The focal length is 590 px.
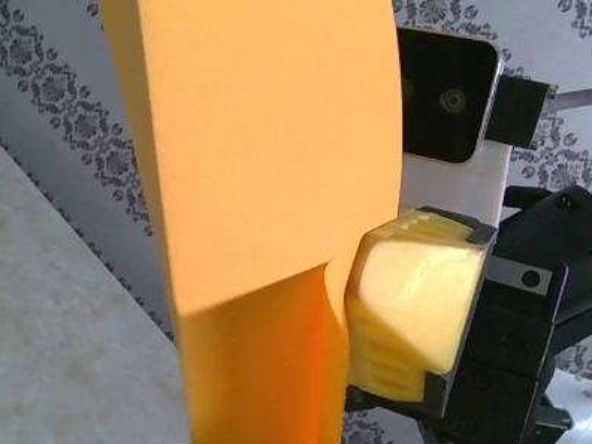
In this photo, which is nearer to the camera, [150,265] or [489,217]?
[489,217]

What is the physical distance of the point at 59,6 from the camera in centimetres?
73.4

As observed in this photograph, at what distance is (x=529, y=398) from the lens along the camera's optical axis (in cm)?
18.8

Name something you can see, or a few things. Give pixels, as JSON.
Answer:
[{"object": "sheet", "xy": [245, 124]}]

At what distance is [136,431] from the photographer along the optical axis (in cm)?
55.0

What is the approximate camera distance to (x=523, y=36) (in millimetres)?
649

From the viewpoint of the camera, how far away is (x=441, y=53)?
0.203 meters

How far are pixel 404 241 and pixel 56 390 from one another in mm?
466

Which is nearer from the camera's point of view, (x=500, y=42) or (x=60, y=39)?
(x=500, y=42)

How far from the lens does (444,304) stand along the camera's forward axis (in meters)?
0.135

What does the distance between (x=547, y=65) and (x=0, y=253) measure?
60.3 cm

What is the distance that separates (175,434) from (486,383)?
469 mm

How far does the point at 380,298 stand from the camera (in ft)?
0.415

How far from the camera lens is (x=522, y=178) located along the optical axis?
678 millimetres

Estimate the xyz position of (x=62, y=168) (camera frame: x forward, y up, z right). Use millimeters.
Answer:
(762, 68, -298)

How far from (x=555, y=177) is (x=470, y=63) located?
529mm

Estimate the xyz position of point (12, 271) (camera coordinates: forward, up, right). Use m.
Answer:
(0.571, -0.048, -0.274)

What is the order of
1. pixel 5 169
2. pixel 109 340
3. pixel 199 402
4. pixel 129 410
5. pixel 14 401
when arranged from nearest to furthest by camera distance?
1. pixel 199 402
2. pixel 14 401
3. pixel 129 410
4. pixel 109 340
5. pixel 5 169
